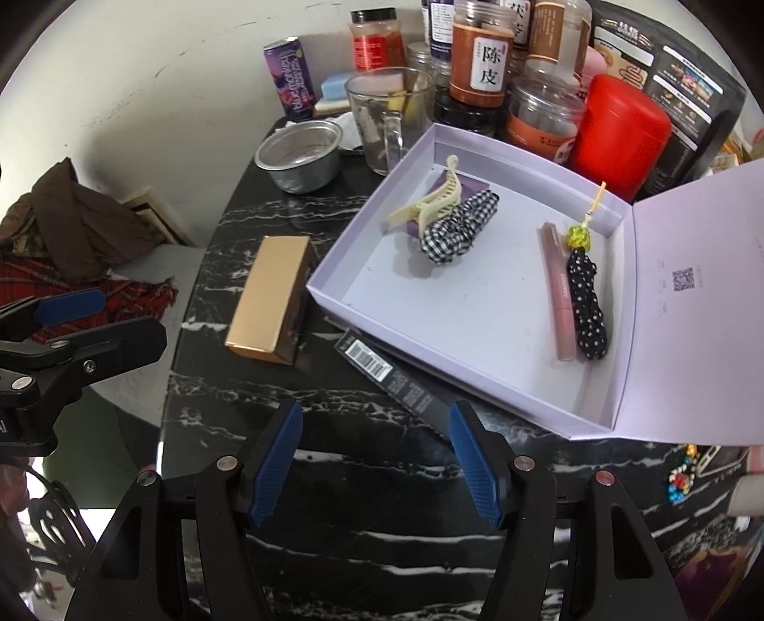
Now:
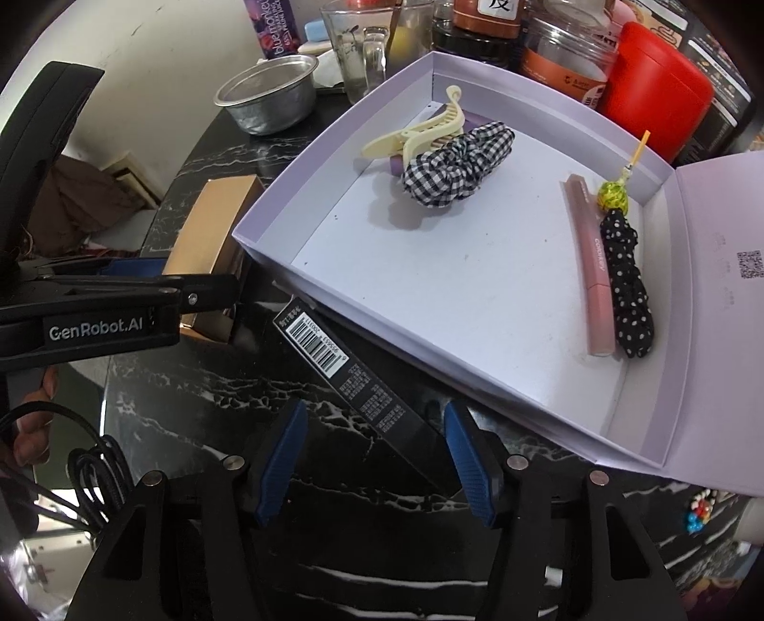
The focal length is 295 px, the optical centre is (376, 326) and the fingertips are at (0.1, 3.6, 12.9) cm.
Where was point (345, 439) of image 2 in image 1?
[385, 427]
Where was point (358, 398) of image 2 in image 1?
[401, 393]
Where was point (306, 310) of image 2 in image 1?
[358, 337]
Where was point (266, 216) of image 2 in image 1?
[327, 272]
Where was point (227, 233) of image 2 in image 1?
[293, 283]
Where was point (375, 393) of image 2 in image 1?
[412, 389]
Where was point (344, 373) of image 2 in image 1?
[390, 378]
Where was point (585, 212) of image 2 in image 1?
[554, 253]
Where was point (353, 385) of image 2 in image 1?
[396, 384]
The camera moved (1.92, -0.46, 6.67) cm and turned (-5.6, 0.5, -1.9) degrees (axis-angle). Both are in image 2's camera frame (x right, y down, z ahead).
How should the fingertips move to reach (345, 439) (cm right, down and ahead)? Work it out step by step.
Same point in image 1: (385, 427)
Lens distortion: small
With the camera's turn undone = (385, 427) rotated by (5.6, -0.5, 1.9) degrees = (379, 396)
Shift in y = 396 − 439 = -43 px
Pixels from centre = 396 − 326 = 70 px
Depth = (focal length × move down − pixels from centre × move ahead) ÷ shift = (295 × (-0.46) − 70 × 6.67) ÷ (-43) = (-135.7 − 466.9) ÷ (-43) = -602.6 ÷ (-43) = 14.0 cm
Right of the camera ≈ -1.5 cm
Down from the camera ≈ 5.7 cm
From the fingertips = (right, down, depth) − fingertips = (-1.5, 5.7, 14.0) − (0.1, 3.6, 12.9) = (-1.6, 2.1, 1.1) cm
If I closed now, would that point be between the fingertips? no
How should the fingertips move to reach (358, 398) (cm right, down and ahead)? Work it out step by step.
Same point in image 1: (401, 393)
Lens distortion: small
With the camera's turn undone = (401, 393) rotated by (5.6, -0.5, 1.9) degrees = (396, 364)
Shift in x = 396 − 358 = 38 px
Pixels from centre = 396 − 376 = 20 px
Depth = (focal length × move right − pixels from centre × move ahead) ÷ shift = (295 × 1.92 − 20 × 6.67) ÷ 38 = (566.4 − 133.4) ÷ 38 = 433 ÷ 38 = 11.4 cm
Right of the camera = (x − centre x) × depth ÷ focal length = (358 − 376) × 11.4 ÷ 295 = -0.7 cm
Down from the camera = (y − centre y) × depth ÷ focal length = (398 − 326) × 11.4 ÷ 295 = 2.8 cm
From the fingertips = (right, down, depth) − fingertips = (-0.7, 2.8, 11.4) − (0.1, 3.6, 12.9) = (-0.8, -0.8, -1.5) cm
If I closed now, would that point be between the fingertips? maybe
